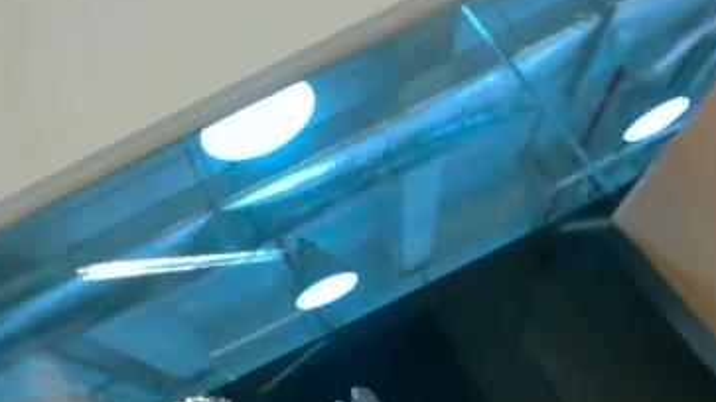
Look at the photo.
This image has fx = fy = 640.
### Give me the range from the camera to the spot at pixel x=265, y=8.
A) 2136 millimeters B) 1182 millimeters
B)

### At what distance from the camera does the spot at pixel x=198, y=75 appear?
A) 717 millimeters B) 1151 millimeters
B)

### Depth to the spot at pixel x=8, y=190, please.
A) 300 millimeters B) 1087 millimeters C) 571 millimeters
B)

### Estimate, in the real 3D scene, the distance from the spot at pixel x=265, y=8 to the spot at pixel x=8, y=190.
A) 578 millimeters B) 314 millimeters
A)

### Range to the spot at pixel x=64, y=75?
A) 1672 millimeters B) 1137 millimeters C) 525 millimeters D) 773 millimeters
B)

